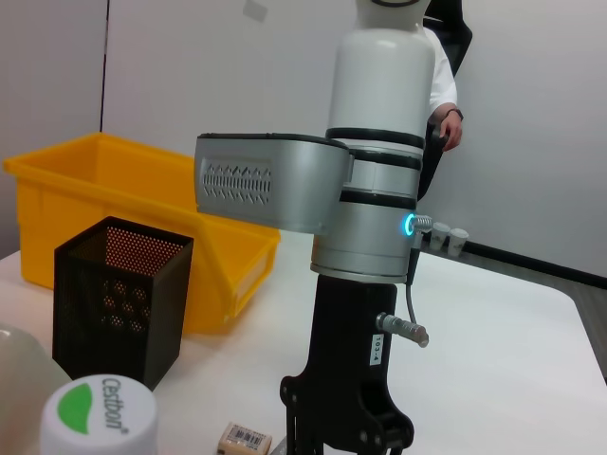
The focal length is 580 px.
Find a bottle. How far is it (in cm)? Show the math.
Pixel: (104, 414)
Opposite edges: (43, 414), (156, 414)
Size in the image = 156 - 43 = 113 px
True size ≈ 3.0 cm
Depth = focal length × true size / size in the image = 580 × 3.0 / 113 = 15.4 cm
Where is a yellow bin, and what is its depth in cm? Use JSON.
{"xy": [79, 182], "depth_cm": 47.1}
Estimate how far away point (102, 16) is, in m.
0.778
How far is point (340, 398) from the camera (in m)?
0.299
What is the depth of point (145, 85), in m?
0.821
